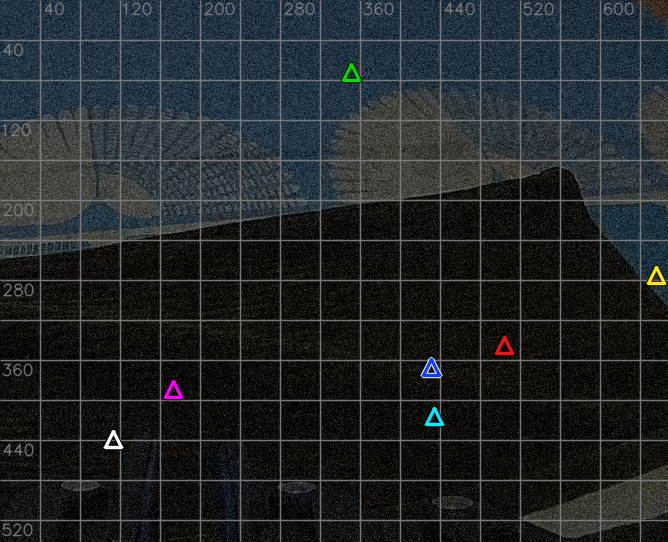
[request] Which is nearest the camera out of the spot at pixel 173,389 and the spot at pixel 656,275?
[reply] spot at pixel 173,389
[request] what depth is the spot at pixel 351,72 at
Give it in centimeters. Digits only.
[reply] 65
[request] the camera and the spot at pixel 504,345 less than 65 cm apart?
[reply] Yep
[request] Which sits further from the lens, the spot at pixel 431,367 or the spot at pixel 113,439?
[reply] spot at pixel 431,367
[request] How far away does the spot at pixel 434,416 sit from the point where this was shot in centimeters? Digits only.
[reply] 37
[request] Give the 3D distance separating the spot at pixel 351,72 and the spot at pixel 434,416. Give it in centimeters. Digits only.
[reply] 38
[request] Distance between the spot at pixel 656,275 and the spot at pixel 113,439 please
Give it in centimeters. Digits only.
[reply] 39
